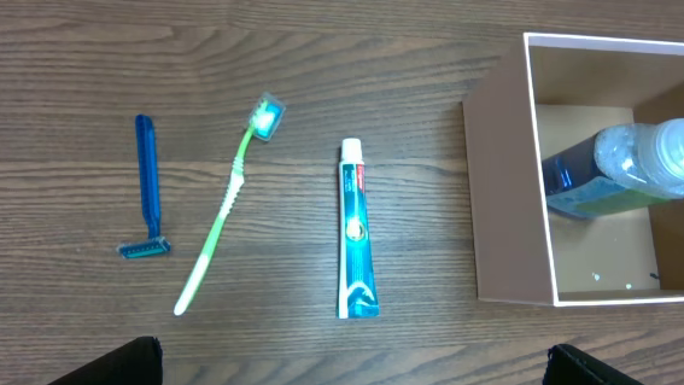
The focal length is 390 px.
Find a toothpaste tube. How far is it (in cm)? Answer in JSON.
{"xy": [358, 302], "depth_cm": 30.9}
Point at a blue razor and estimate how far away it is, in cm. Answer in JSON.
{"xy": [155, 246], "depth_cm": 29.2}
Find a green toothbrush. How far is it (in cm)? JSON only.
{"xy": [270, 109], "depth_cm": 32.6}
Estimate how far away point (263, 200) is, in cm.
32.2
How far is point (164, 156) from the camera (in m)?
0.32
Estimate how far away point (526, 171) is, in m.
0.26
